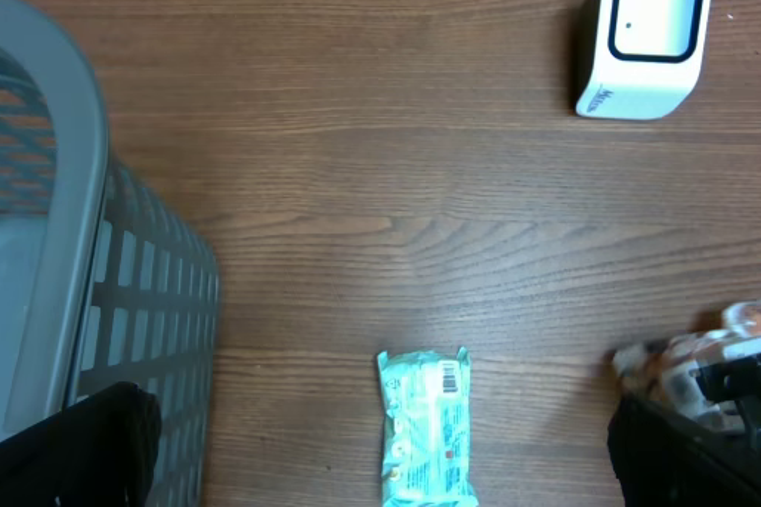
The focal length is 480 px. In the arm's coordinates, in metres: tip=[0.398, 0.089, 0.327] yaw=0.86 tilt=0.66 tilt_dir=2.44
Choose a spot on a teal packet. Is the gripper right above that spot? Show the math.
Teal packet: at (426, 376)
Going straight down, the gripper lands at: (381, 358)
Error right in the picture ≈ 0.037 m
Error up in the picture ≈ -0.014 m
Picture right, in the arm's axes = (cos(yaw), sin(yaw)) = (cos(0.86), sin(0.86)) = (0.652, 0.758)
Picture up, in the arm's axes = (-sin(yaw), cos(yaw)) = (-0.758, 0.652)
Move = error right × picture right + error up × picture up = 0.037 × (0.652, 0.758) + (-0.014) × (-0.758, 0.652) = (0.035, 0.019) m
Goal = tip + move = (0.398, 0.089) + (0.035, 0.019) = (0.433, 0.108) m
Distance to move = √(0.035² + 0.019²) = 0.040 m
Lined up (within 0.02 m)? 0.040 ≥ 0.02, so no
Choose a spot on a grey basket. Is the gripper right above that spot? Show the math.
Grey basket: at (64, 284)
Going straight down, the gripper lands at: (381, 358)
Error right in the picture ≈ -0.100 m
Error up in the picture ≈ 0.030 m
Picture right, in the arm's axes = (cos(yaw), sin(yaw)) = (cos(0.86), sin(0.86)) = (0.652, 0.758)
Picture up, in the arm's axes = (-sin(yaw), cos(yaw)) = (-0.758, 0.652)
Move = error right × picture right + error up × picture up = -0.100 × (0.652, 0.758) + 0.030 × (-0.758, 0.652) = (-0.088, -0.056) m
Goal = tip + move = (0.398, 0.089) + (-0.088, -0.056) = (0.310, 0.033) m
Distance to move = √((-0.088)² + (-0.056)²) = 0.104 m
Lined up (within 0.02 m)? 0.104 ≥ 0.02, so no
